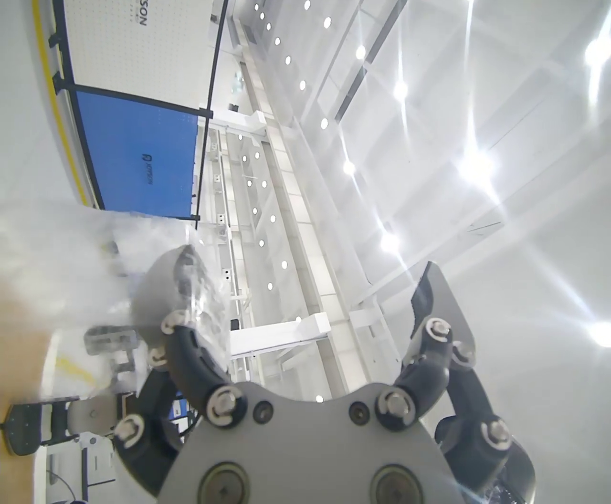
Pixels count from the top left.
(1) the depth at the blue partition panel at pixel x=139, y=156?
Solution: 2.19m
(2) Report the depth value at point x=390, y=372.
Solution: 4.79m
(3) Tell me the distance from the camera to point x=397, y=138.
Solution: 4.49m
(4) What is the depth value of point x=220, y=190?
Solution: 7.34m
